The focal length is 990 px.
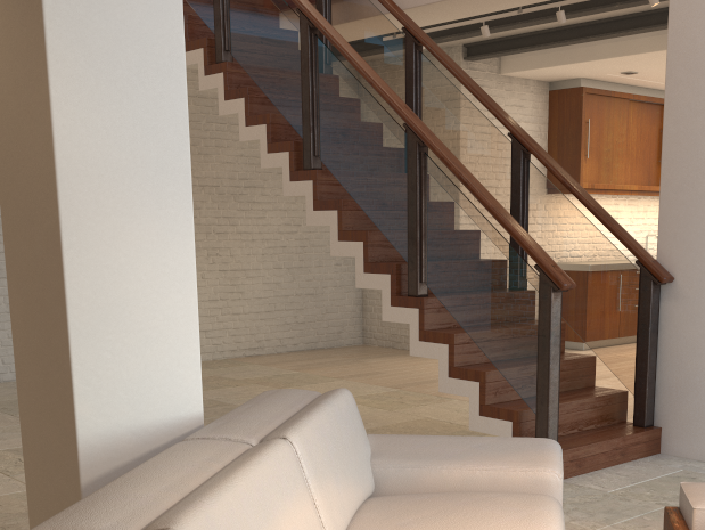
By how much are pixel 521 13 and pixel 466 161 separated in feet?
4.98

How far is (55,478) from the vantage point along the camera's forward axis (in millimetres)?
3225

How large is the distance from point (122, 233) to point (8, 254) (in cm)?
46

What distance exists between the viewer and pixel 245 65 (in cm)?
723

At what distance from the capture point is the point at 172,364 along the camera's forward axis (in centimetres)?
328

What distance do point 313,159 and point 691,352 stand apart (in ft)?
8.83

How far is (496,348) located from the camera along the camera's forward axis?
215 inches

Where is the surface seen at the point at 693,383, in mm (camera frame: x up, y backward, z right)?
(-663, -5556, 1951)

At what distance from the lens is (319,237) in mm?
10991

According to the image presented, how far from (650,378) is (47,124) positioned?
3869 millimetres

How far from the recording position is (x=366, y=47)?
300 inches

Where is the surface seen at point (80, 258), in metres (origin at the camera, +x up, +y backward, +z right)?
(0.01, -3.09, -0.81)

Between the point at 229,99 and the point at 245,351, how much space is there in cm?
370

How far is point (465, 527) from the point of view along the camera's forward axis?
9.62ft

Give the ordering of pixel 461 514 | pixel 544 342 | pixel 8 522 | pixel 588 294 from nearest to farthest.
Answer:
pixel 461 514 < pixel 8 522 < pixel 544 342 < pixel 588 294

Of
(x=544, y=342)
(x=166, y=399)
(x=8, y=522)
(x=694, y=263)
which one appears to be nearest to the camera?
(x=166, y=399)

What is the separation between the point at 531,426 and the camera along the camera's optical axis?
534cm

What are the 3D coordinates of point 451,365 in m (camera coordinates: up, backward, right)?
(-0.57, -5.67, 0.57)

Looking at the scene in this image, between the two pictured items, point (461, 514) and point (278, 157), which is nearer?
point (461, 514)

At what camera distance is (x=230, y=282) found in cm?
1029

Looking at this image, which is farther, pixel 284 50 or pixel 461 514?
pixel 284 50

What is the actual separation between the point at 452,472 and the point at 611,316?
2744 mm

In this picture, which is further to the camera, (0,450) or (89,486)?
(0,450)
